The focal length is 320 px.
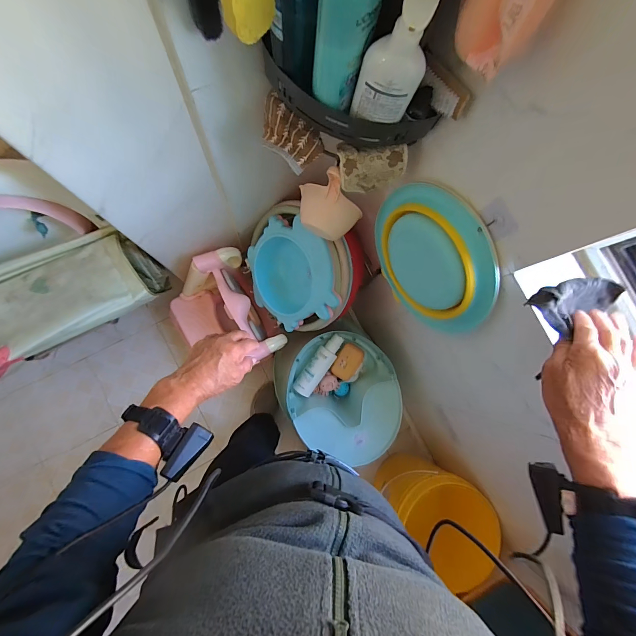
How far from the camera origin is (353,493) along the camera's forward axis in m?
0.35

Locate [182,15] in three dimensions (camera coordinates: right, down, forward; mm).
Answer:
(-161, -361, 379)

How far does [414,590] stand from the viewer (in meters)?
0.22

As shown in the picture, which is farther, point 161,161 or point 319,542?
point 161,161

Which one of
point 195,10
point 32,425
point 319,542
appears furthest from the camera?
point 32,425

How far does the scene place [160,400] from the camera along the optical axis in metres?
0.41

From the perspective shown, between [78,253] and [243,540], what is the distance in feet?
3.05

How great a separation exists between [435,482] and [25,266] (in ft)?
4.41

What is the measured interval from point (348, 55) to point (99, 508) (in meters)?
0.57

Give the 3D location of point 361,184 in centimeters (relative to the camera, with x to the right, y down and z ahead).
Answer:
(8.0, -24.6, 58.8)

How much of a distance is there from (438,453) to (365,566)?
123.1 cm

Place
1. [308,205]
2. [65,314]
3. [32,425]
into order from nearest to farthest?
[308,205]
[65,314]
[32,425]

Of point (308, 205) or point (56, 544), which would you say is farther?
point (308, 205)

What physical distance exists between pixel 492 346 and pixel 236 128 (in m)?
0.64

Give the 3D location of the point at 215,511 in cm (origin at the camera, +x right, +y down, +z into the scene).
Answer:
(-11.6, 21.8, 35.8)

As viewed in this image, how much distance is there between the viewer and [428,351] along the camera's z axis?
0.94 meters

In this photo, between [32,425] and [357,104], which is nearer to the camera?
[357,104]

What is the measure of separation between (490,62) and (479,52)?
0.050 feet

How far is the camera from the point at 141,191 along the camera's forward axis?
0.67 meters

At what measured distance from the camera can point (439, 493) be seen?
1.23 meters

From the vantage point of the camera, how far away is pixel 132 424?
389mm

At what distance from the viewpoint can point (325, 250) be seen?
2.748ft

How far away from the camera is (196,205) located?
32.10 inches
